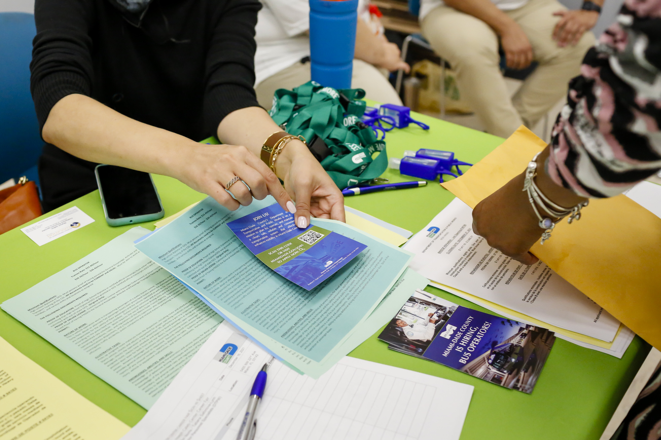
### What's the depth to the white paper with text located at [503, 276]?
0.602 meters

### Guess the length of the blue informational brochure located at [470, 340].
0.151 meters

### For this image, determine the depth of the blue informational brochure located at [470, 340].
0.528 meters

